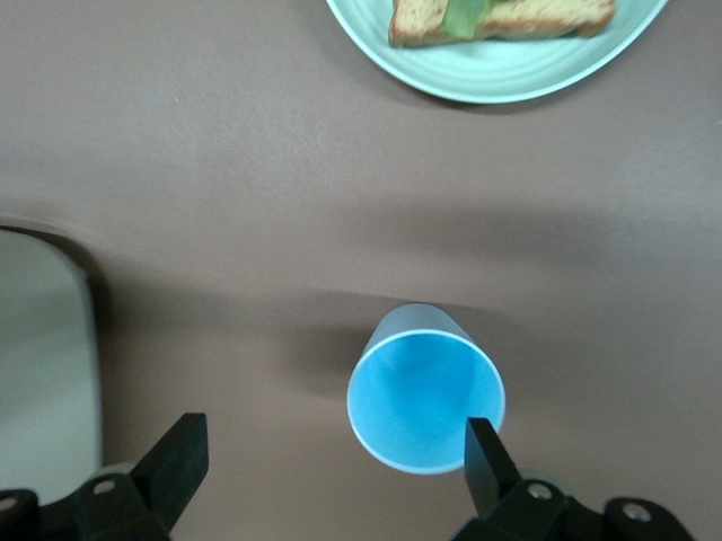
[INFO] the plate at column 496, row 58 left/right of gripper: Right
[INFO] the toaster at column 40, row 361 along-axis distance ahead of gripper: 8.0 cm
[INFO] vertical gripper jog to the plate at column 496, row 58 in wrist frame: 17.8 cm up
